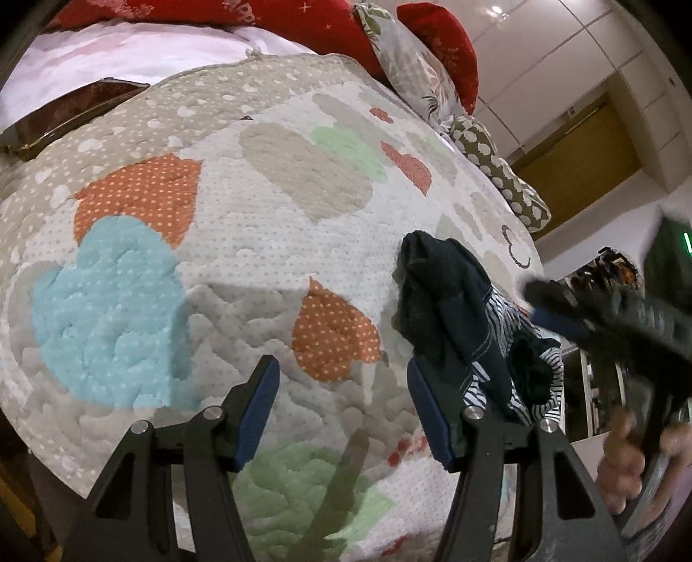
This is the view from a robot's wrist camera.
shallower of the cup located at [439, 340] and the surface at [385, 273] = no cup in this image
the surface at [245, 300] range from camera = 12.7 cm
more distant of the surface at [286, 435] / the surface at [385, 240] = the surface at [385, 240]
